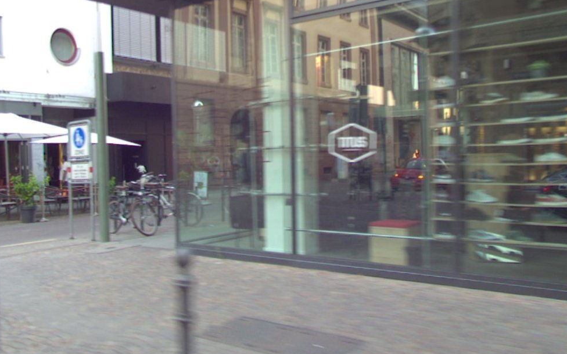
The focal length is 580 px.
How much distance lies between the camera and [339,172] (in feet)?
28.4

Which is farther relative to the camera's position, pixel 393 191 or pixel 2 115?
pixel 2 115

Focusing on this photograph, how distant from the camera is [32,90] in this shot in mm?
18608

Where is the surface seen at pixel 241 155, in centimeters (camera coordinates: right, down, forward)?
(-61, -30, 826)

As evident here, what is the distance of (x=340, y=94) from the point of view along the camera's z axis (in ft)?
23.6

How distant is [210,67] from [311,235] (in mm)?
19191

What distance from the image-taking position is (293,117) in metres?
7.92

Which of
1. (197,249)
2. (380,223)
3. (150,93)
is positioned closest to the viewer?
(380,223)

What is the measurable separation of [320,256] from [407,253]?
1.25 meters

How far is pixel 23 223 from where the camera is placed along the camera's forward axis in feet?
45.9

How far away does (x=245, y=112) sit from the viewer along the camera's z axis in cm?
837

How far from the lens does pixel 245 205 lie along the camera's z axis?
831 cm

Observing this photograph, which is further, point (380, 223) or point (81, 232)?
point (81, 232)

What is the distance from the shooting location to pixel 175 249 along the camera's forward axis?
8.98m

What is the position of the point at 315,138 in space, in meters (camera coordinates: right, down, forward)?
(0.43, -0.51, 7.99)

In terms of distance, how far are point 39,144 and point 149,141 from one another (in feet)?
20.7

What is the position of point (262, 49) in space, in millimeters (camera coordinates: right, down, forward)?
(-297, -1717, 7965)

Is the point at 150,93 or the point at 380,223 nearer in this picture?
the point at 380,223

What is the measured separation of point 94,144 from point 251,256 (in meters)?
4.27

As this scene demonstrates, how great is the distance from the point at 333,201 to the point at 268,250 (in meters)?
1.25

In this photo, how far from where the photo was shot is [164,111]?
2359cm

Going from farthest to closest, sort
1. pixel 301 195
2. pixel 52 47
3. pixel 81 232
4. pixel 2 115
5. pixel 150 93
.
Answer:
pixel 150 93, pixel 52 47, pixel 2 115, pixel 81 232, pixel 301 195

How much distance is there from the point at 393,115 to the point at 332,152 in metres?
2.97
